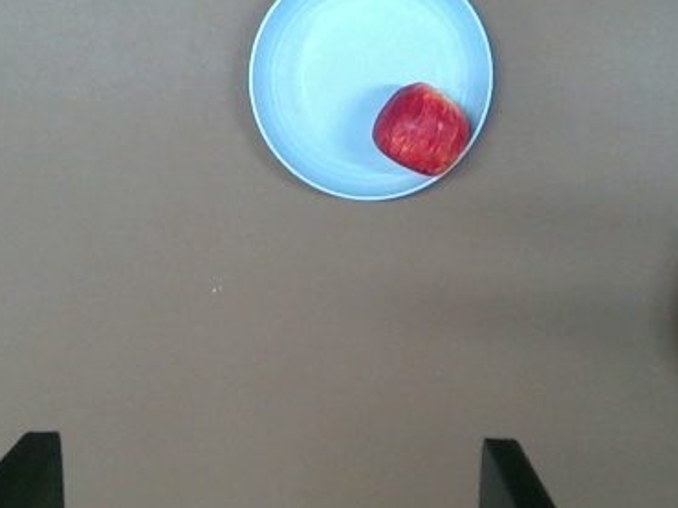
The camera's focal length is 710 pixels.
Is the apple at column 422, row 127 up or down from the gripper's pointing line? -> up
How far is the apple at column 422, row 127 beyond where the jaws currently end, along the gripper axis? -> roughly 40.4 centimeters
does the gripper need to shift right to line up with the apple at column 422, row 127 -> yes
